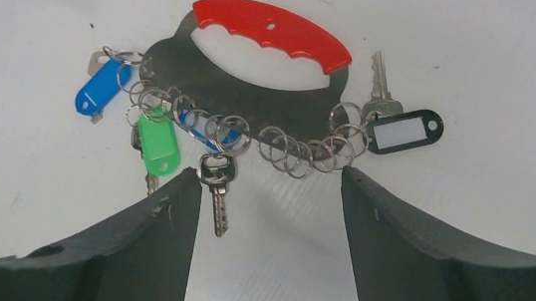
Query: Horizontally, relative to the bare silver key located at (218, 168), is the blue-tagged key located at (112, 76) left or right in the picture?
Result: left
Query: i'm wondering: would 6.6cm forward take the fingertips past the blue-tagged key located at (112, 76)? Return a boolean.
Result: false
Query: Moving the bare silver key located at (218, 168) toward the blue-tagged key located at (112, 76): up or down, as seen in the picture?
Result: up
